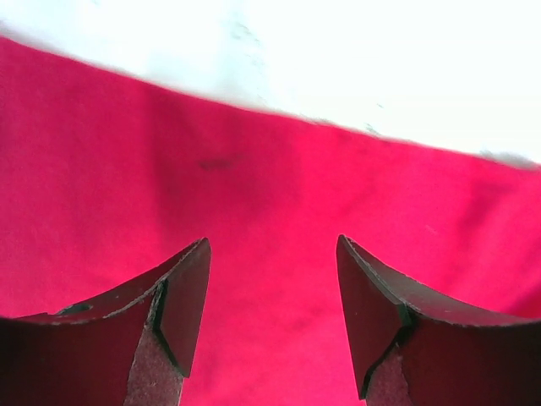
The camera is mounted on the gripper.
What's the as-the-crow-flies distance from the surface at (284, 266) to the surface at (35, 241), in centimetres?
12.1 cm
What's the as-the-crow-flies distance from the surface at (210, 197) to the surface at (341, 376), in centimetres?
15.0 cm
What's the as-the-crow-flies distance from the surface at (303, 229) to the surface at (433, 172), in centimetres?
8.4 cm
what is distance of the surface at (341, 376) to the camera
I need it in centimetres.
21.8 cm
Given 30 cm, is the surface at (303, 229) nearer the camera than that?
yes
